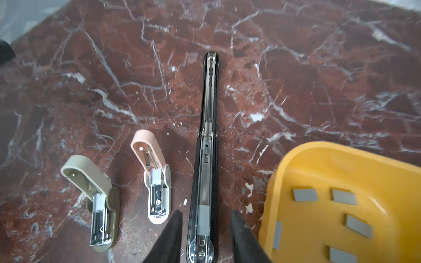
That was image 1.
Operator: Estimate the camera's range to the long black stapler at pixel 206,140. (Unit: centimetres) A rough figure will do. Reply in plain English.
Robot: It's roughly 20 cm from the lens.
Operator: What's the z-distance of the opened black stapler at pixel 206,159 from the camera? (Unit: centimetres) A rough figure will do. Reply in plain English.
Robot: It's roughly 19 cm from the lens.
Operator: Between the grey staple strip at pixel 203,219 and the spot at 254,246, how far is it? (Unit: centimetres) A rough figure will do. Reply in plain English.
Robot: Looks like 11 cm.
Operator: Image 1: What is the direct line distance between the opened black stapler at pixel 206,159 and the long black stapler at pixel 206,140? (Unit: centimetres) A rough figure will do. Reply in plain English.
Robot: About 2 cm apart.
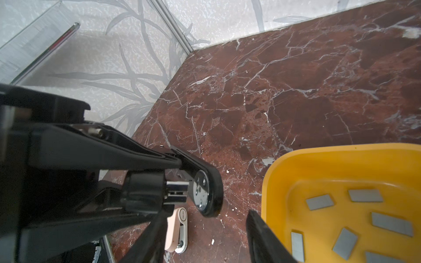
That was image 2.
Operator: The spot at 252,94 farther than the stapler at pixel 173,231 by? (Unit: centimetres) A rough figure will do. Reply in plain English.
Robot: Close to 11 cm.
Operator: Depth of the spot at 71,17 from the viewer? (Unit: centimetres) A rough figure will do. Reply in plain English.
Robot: Estimated at 41 cm.
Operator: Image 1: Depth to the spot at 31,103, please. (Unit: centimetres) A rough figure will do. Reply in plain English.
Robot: It's 27 cm away.
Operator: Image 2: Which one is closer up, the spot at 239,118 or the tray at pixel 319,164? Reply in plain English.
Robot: The tray at pixel 319,164 sits closer.
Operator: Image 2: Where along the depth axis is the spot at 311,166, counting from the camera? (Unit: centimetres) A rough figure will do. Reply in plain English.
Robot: That's 19 cm.
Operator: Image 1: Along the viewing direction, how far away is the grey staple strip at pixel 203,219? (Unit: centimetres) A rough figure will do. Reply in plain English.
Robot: I'd say 16 cm.
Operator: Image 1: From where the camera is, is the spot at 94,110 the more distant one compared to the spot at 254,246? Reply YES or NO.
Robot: YES
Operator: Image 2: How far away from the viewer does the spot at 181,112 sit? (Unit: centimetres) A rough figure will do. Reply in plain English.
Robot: 50 cm.
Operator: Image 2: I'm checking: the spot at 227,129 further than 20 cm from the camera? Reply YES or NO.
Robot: YES
